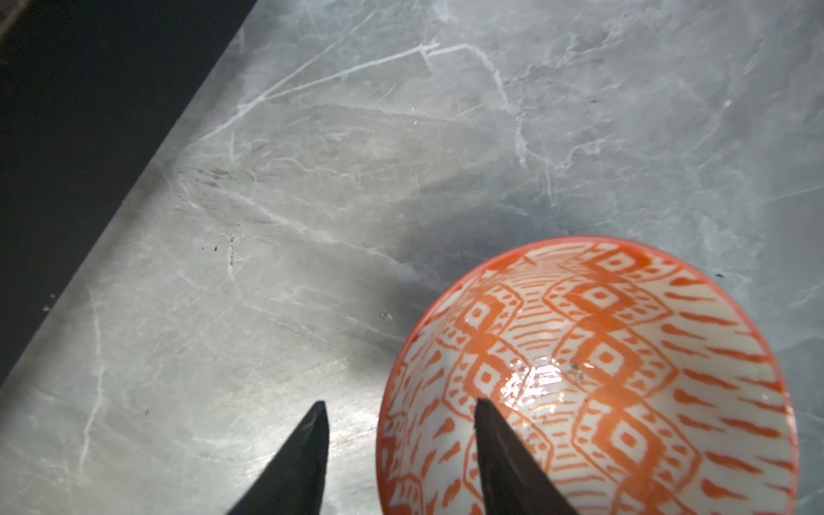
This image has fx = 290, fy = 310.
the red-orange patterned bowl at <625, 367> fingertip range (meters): 0.09
